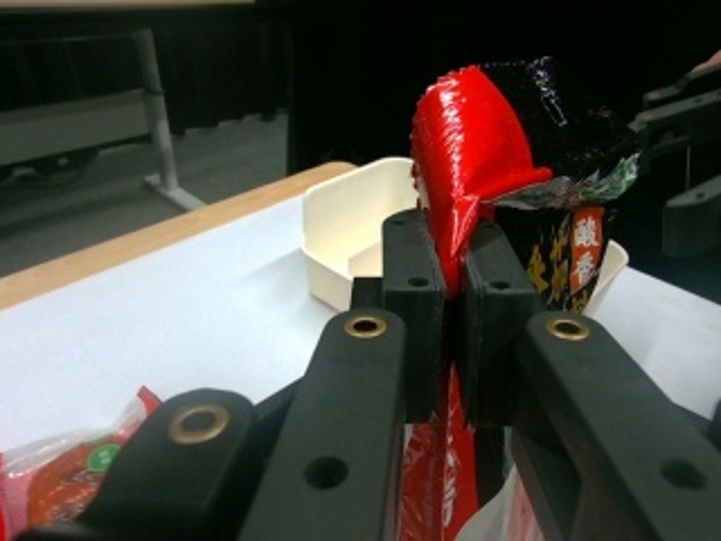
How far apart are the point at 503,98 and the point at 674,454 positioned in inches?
3.58

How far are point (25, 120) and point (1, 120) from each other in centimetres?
5.7

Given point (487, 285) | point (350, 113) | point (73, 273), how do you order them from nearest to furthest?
point (487, 285) → point (73, 273) → point (350, 113)

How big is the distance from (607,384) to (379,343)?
3.1cm

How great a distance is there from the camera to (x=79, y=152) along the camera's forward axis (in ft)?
6.704

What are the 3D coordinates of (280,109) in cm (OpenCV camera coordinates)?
(-42.4, -87.0, 268.7)

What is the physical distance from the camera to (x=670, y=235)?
17.2 cm

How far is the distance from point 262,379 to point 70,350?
142 millimetres

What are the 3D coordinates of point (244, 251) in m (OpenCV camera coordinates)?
(-0.112, -0.019, 0.492)

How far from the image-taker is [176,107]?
229.8cm

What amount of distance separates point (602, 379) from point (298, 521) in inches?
1.63

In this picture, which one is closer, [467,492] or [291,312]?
[467,492]

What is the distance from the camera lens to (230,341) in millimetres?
388

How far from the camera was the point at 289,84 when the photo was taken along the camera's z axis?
57.95 inches

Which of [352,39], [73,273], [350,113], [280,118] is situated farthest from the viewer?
[280,118]

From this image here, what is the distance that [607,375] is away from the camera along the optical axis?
62 millimetres

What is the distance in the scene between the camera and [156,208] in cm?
185.9

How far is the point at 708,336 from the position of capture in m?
0.421

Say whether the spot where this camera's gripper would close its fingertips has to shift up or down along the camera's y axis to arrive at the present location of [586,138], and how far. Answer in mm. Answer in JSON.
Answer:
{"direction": "up", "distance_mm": 29}

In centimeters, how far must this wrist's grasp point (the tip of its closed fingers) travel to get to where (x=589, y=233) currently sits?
6.8

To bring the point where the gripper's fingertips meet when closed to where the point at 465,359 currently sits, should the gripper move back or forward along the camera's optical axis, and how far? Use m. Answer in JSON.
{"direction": "back", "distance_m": 0.020}

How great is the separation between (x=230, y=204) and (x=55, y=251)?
128.6 cm

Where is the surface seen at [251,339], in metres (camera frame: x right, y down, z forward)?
(-0.084, 0.054, 0.392)

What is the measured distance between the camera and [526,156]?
10.8 centimetres

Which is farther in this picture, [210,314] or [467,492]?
[210,314]

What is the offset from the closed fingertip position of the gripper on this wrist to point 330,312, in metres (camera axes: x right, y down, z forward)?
(-0.040, 0.040, 0.317)

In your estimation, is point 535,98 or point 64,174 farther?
point 64,174
